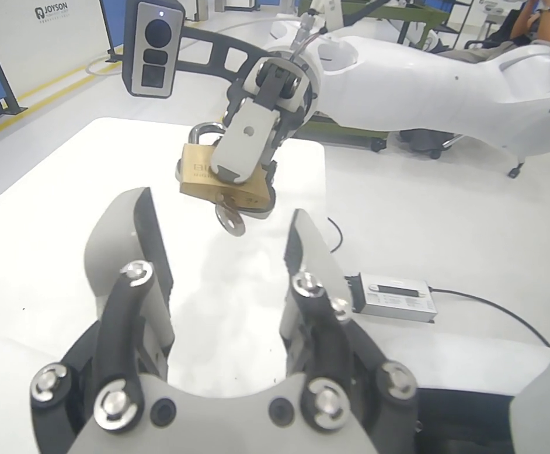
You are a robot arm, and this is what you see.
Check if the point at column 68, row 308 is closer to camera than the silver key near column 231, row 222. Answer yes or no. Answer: no
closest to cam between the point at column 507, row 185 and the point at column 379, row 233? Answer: The point at column 379, row 233 sits closer.
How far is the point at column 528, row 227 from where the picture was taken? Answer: 5.1 feet, roughly.
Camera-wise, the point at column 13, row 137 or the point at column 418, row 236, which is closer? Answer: The point at column 418, row 236 is in front.
